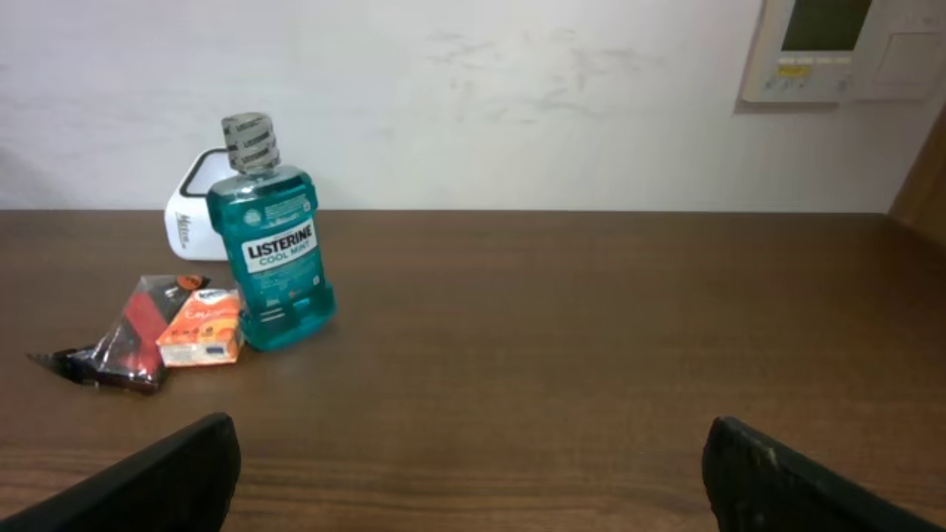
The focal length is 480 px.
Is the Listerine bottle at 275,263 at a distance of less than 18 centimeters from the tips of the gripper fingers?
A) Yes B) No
B
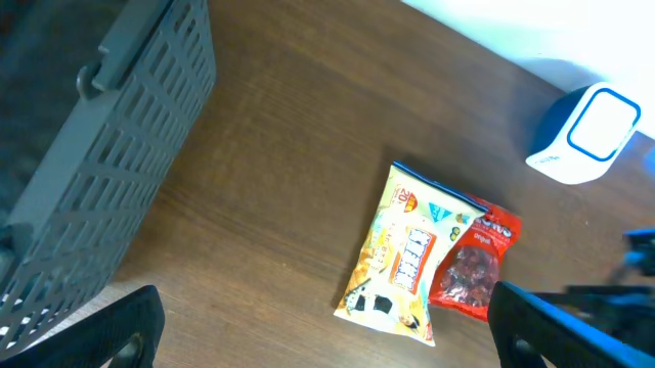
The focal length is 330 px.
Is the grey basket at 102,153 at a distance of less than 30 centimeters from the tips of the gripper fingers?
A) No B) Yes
B
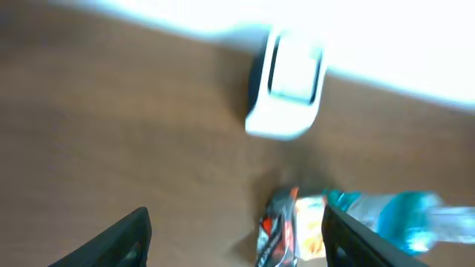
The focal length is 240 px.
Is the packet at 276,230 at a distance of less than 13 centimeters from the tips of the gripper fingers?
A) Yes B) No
B
